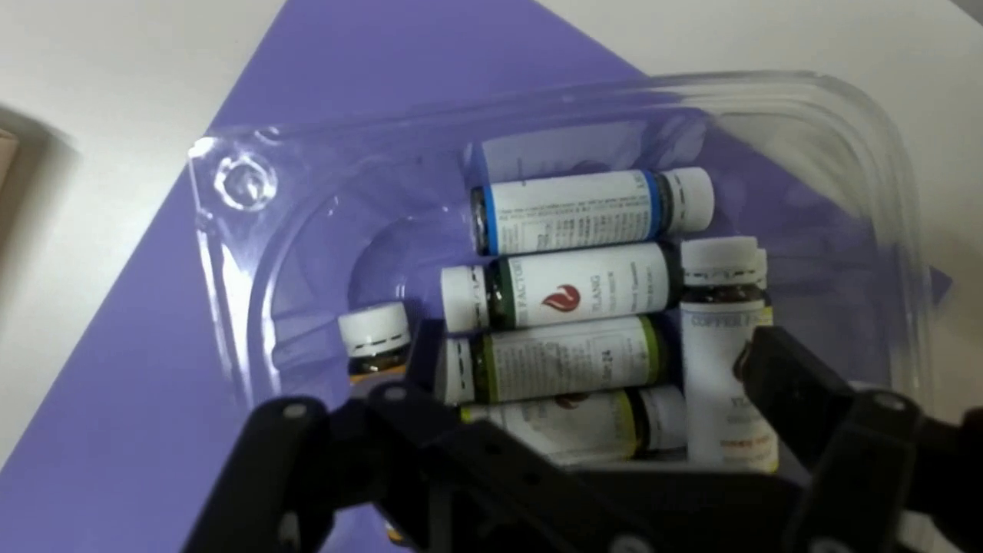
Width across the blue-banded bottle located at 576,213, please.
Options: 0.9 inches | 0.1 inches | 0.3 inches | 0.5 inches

0.9 inches

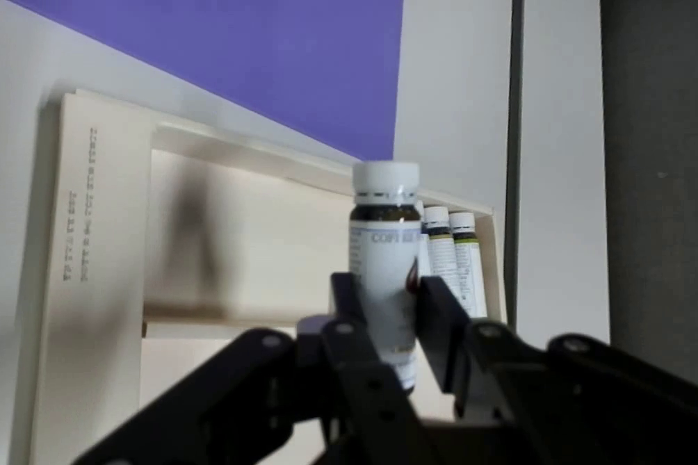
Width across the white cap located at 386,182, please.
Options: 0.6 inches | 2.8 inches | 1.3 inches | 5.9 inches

0.6 inches

